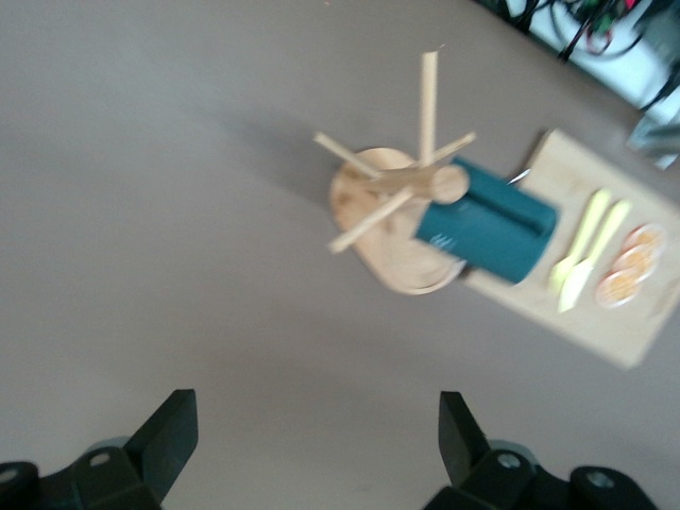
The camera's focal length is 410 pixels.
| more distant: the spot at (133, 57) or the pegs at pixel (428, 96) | the spot at (133, 57) |
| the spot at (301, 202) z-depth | 54.3cm |
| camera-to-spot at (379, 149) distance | 53.5cm |
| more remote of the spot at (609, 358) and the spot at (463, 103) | the spot at (609, 358) |
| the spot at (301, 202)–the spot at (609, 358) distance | 54.5cm |
